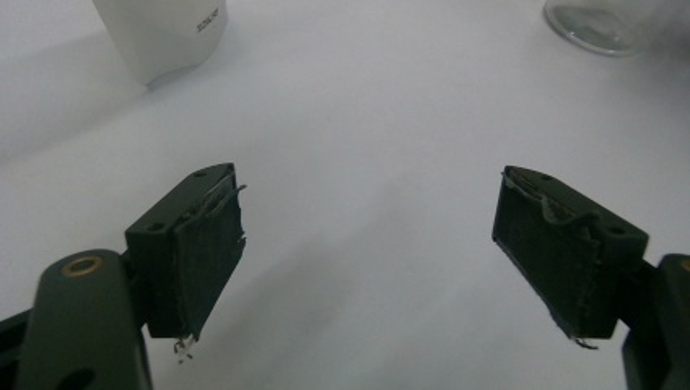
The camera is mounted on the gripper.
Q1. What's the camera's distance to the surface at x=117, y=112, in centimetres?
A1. Approximately 16.4 centimetres.

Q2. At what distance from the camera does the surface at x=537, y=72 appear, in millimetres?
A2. Roughly 229 millimetres from the viewpoint.

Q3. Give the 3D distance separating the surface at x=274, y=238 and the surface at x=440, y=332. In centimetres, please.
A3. 7.3 centimetres or so.

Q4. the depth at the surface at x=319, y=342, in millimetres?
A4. Roughly 123 millimetres from the viewpoint.

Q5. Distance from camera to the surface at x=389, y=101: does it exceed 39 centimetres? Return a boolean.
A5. false

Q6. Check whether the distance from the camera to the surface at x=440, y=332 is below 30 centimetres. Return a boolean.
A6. true

